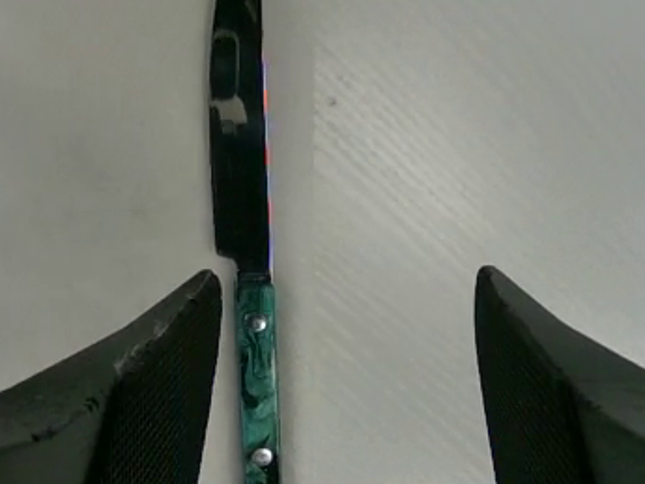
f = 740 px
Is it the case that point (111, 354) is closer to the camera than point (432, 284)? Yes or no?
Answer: yes
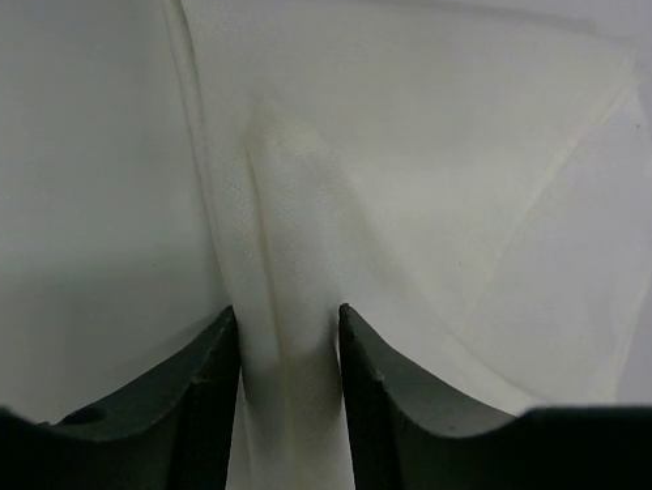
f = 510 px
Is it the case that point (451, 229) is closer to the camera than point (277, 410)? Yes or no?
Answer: no
